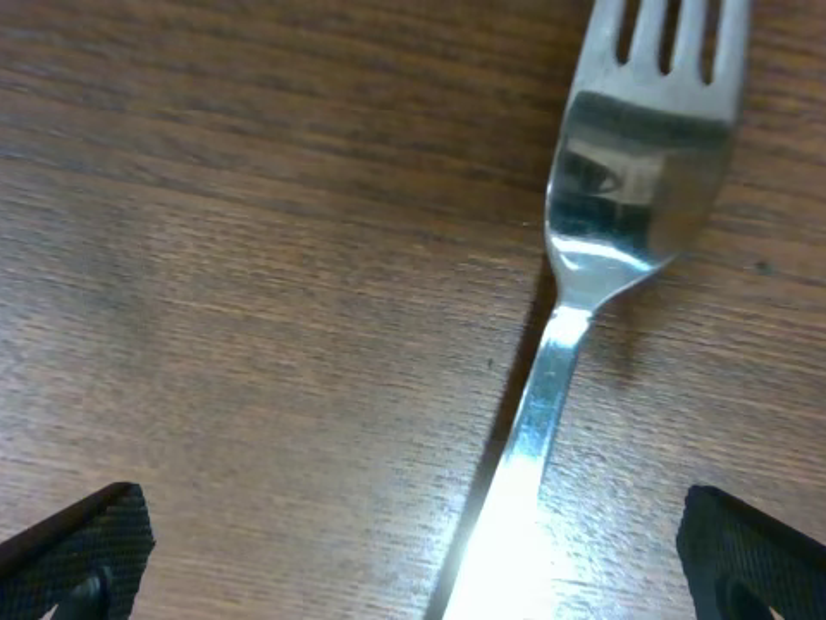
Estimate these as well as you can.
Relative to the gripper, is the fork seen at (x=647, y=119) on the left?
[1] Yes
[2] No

[2]

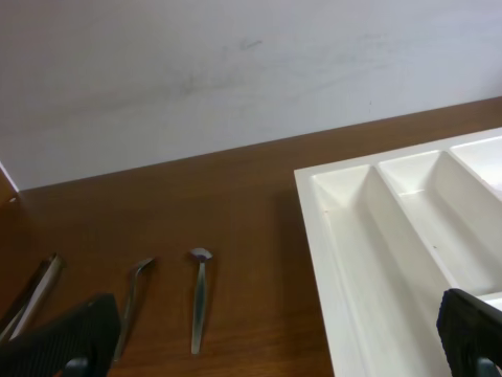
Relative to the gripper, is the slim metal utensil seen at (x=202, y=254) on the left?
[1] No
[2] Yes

[2]

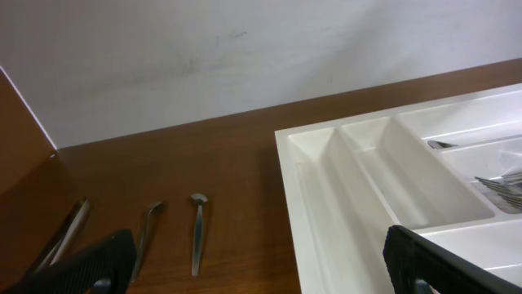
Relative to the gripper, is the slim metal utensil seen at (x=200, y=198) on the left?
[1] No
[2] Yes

[2]

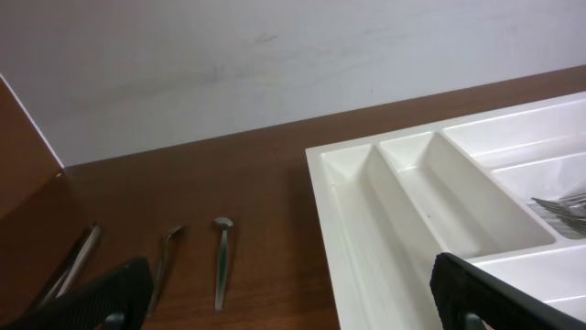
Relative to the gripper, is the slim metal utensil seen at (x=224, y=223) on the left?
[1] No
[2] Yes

[2]

